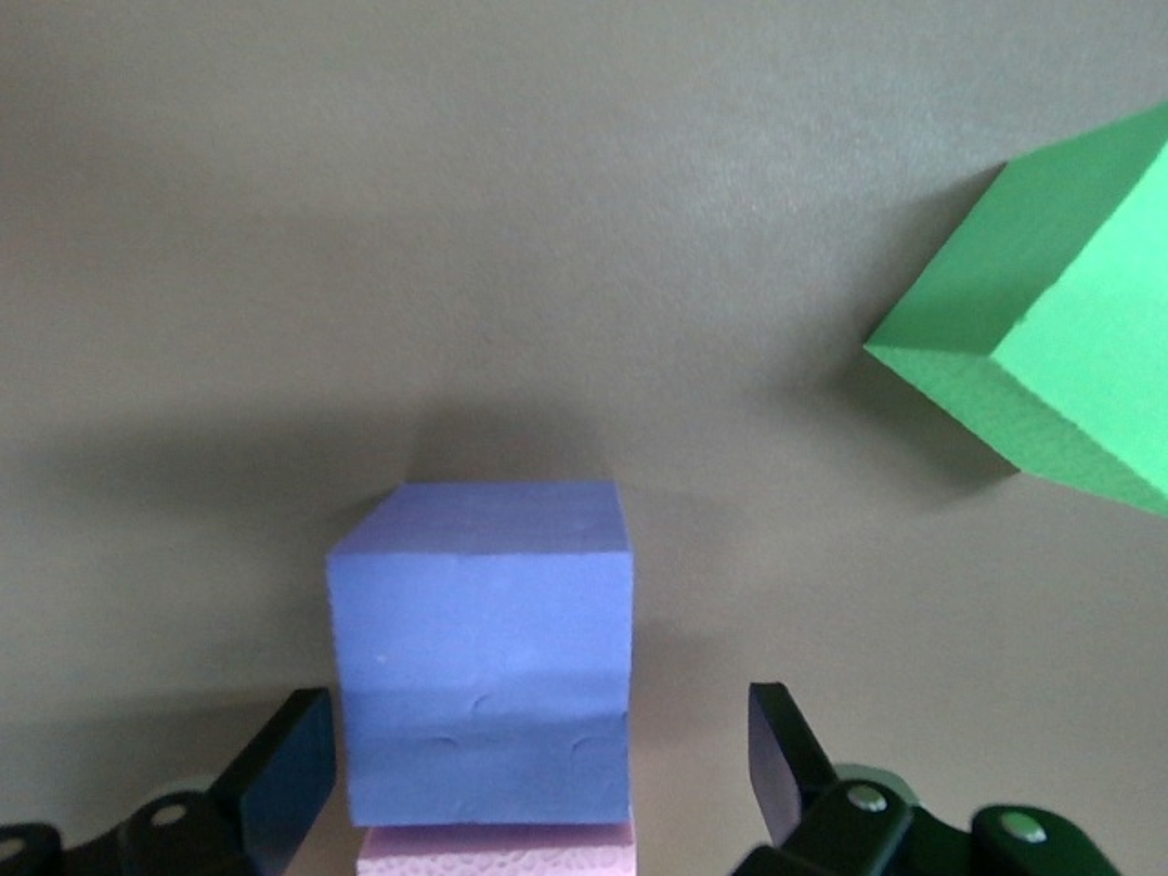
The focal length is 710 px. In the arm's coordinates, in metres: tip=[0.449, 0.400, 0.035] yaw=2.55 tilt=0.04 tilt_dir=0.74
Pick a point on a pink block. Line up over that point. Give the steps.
Pink block: at (451, 849)
Spot straight below the gripper: (541, 697)
Offset right in the image ≈ -0.017 m
Offset up in the image ≈ -0.020 m
Image right, in the arm's axes = (cos(yaw), sin(yaw)) = (cos(2.55), sin(2.55)) = (-0.830, 0.558)
Image up, in the arm's axes = (-sin(yaw), cos(yaw)) = (-0.558, -0.830)
Move = offset right * image right + offset up * image up = -0.017 * (-0.830, 0.558) + (-0.020) * (-0.558, -0.830) = (0.025, 0.007) m
Goal = tip + move = (0.449, 0.400) + (0.025, 0.007) = (0.474, 0.407) m
Distance to move = sqrt(0.025^2 + 0.007^2) = 0.026 m
Lined up before moving (within 0.02 m)? 0.026 >= 0.02, so no
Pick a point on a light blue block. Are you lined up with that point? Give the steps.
Light blue block: at (480, 594)
Spot straight below the gripper: (541, 697)
Offset right in the image ≈ -0.009 m
Offset up in the image ≈ 0.036 m
Image right, in the arm's axes = (cos(yaw), sin(yaw)) = (cos(2.55), sin(2.55)) = (-0.830, 0.558)
Image up, in the arm's axes = (-sin(yaw), cos(yaw)) = (-0.558, -0.830)
Move = offset right * image right + offset up * image up = -0.009 * (-0.830, 0.558) + 0.036 * (-0.558, -0.830) = (-0.013, -0.035) m
Goal = tip + move = (0.449, 0.400) + (-0.013, -0.035) = (0.436, 0.365) m
Distance to move = sqrt((-0.013)^2 + (-0.035)^2) = 0.037 m
Lined up (within 0.02 m)? 0.037 >= 0.02, so no
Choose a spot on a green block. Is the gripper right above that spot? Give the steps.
Green block: at (1032, 329)
Spot straight below the gripper: (541, 697)
Offset right in the image ≈ 0.096 m
Offset up in the image ≈ 0.083 m
Image right, in the arm's axes = (cos(yaw), sin(yaw)) = (cos(2.55), sin(2.55)) = (-0.830, 0.558)
Image up, in the arm's axes = (-sin(yaw), cos(yaw)) = (-0.558, -0.830)
Move = offset right * image right + offset up * image up = 0.096 * (-0.830, 0.558) + 0.083 * (-0.558, -0.830) = (-0.126, -0.015) m
Goal = tip + move = (0.449, 0.400) + (-0.126, -0.015) = (0.323, 0.385) m
Distance to move = sqrt((-0.126)^2 + (-0.015)^2) = 0.127 m
Lined up (within 0.02 m)? 0.127 >= 0.02, so no
